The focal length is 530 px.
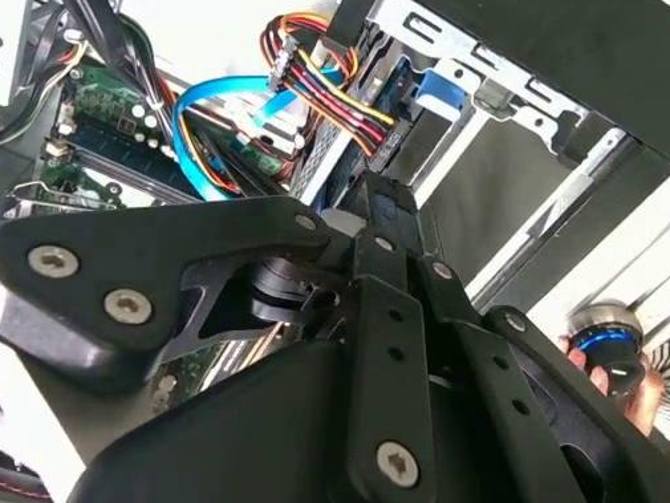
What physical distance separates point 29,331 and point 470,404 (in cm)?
6.6

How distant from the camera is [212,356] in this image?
39.4cm

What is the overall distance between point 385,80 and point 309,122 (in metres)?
0.10

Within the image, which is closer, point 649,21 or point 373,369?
point 373,369

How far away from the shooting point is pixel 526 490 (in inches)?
2.73

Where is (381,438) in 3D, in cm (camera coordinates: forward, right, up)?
(6.6, 0.6, -2.3)

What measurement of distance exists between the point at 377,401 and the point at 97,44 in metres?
0.22

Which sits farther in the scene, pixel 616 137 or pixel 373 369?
pixel 616 137

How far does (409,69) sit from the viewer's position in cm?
19.4

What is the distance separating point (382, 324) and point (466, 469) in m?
0.03

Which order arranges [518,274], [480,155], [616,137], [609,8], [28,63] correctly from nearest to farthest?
[609,8]
[616,137]
[518,274]
[28,63]
[480,155]

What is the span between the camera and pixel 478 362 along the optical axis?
0.301 feet

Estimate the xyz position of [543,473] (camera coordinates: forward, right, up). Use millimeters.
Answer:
(73, 29, -31)

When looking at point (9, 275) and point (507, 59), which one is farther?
point (507, 59)

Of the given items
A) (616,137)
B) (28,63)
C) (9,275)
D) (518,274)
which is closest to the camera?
(9,275)

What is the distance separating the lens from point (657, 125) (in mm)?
171

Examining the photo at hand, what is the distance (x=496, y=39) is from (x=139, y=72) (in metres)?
0.19

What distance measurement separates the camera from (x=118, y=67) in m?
0.26

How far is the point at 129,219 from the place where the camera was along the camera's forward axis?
0.09 m

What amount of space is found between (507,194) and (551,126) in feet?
0.28

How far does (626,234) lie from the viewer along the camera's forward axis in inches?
16.10

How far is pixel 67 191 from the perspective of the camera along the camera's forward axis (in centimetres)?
37.0

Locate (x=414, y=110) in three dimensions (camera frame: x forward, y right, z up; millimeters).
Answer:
(194, 30, 52)
